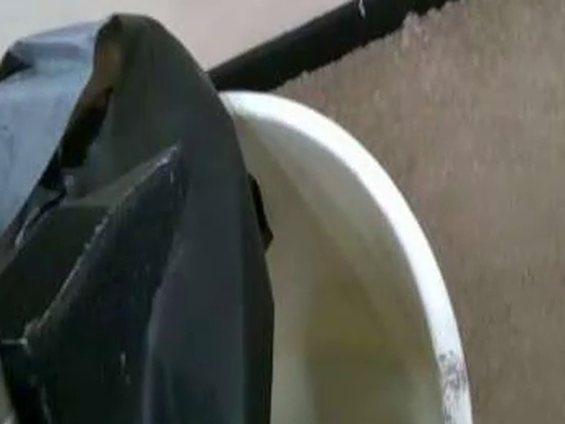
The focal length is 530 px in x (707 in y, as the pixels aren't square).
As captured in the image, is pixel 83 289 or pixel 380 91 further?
pixel 380 91

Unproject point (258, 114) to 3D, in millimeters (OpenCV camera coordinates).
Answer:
(-11, -36, 263)

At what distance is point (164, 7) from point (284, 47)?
0.129 m

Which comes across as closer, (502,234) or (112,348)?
(112,348)

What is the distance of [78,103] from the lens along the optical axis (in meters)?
0.273

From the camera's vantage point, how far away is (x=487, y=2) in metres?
0.539

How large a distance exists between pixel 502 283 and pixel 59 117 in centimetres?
36.2

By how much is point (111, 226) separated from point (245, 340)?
0.139 meters

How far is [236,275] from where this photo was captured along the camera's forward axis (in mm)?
232

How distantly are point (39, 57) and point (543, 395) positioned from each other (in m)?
0.398

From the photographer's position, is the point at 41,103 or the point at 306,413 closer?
the point at 41,103

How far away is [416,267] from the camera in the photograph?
8.09 inches

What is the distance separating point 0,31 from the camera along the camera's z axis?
1.752 feet

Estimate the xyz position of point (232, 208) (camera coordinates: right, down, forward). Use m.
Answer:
(-0.021, -0.002, 0.239)

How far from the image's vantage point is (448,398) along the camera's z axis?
0.184 meters

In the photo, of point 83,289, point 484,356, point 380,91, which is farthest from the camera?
point 380,91

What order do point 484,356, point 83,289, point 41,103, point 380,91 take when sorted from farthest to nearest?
point 380,91 > point 484,356 > point 41,103 > point 83,289

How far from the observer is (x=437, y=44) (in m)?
0.549

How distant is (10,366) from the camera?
7.3 centimetres

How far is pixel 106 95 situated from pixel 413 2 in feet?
1.258

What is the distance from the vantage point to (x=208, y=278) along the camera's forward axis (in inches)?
9.16

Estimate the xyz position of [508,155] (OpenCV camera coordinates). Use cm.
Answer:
(21.9, -4.0, 48.3)

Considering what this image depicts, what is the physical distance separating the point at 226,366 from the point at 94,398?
0.455 ft
